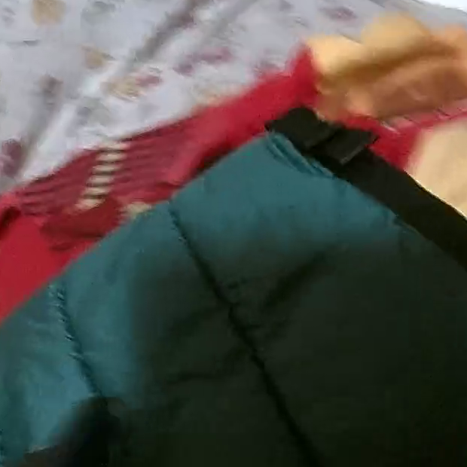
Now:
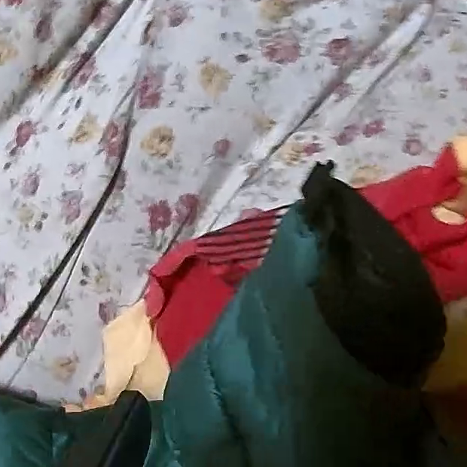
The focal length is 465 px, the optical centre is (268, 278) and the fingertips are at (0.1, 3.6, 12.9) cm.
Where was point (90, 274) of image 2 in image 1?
out of view
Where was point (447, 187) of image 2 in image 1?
[304, 96]
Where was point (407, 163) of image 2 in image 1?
[255, 82]
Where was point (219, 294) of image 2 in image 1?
[40, 249]
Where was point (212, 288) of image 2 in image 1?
[34, 243]
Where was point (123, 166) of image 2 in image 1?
out of view
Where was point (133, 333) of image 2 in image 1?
out of view
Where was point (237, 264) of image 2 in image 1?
[62, 212]
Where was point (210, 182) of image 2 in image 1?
[34, 125]
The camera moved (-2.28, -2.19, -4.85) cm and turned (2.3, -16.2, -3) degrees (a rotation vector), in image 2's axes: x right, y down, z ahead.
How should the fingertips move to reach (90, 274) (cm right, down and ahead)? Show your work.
In image 1: out of view, so can't triangulate
Depth by eye ≈ 34.7 cm
Right of the camera ≈ -14.0 cm
Down from the camera ≈ -0.3 cm
From the fingertips = (right, down, depth) - fingertips = (-14.0, -0.3, 34.7) - (0.1, 3.6, 12.9) = (-14.1, -3.9, 21.8) cm
Between the fingers? no
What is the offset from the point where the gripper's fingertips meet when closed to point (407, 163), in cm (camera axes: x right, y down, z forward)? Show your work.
In image 1: (255, 82)
Lens distortion: large, but it has little effect on this depth
Corrected for the turn = (255, 82) rotated by (-2.3, 16.2, 3) degrees = (398, 100)
Shift in y = 100 - 163 = -63 px
Pixels from centre = 100 - 278 = -178 px
Depth = (focal length · move down - pixels from centre · move ahead) / shift = (465 · (-2.19) - (-178) · (-4.85)) / (-63) = (-1018.35 - 863.3) / (-63) = -1881.65 / (-63) = 29.9 cm
Right of the camera ≈ 9.4 cm
Down from the camera ≈ -7.8 cm
From the fingertips = (right, down, depth) - fingertips = (9.4, -7.8, 29.9) - (0.1, 3.6, 12.9) = (9.3, -11.4, 17.0) cm
Between the fingers? no
